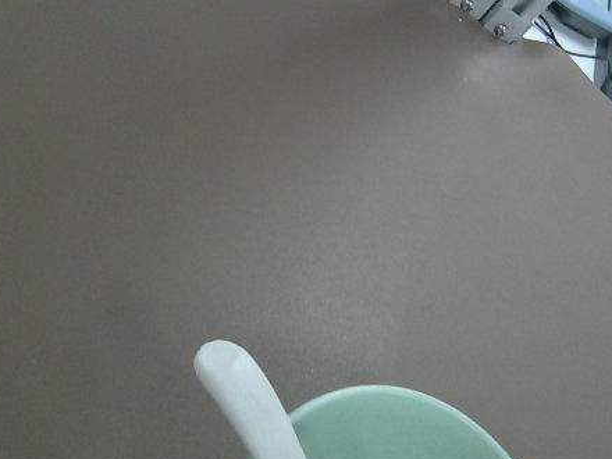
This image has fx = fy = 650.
Prompt: Which is farther away in this picture, the point at [294, 294] or the point at [582, 366]? Tell me briefly.
Response: The farther one is the point at [582, 366].

Prompt: State how much farther from the camera the point at [504, 131] is than the point at [199, 405]. Tell me briefly.
Response: 180 mm behind.

Prompt: Between the point at [548, 50] and the point at [429, 338], which is at greater depth? Tell me briefly.
Response: That's the point at [548, 50].

